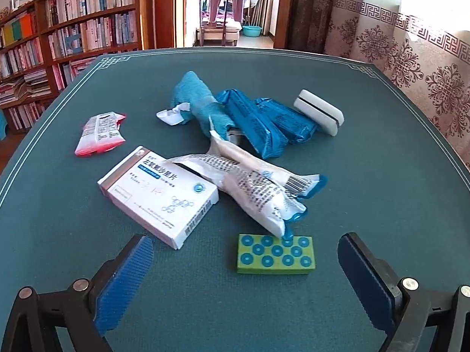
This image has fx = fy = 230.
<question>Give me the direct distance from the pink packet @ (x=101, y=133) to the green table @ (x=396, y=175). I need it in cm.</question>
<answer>36.8</answer>
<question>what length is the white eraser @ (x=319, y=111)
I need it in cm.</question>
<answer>6.6</answer>
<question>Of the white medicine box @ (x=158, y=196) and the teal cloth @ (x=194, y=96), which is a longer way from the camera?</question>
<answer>teal cloth</answer>
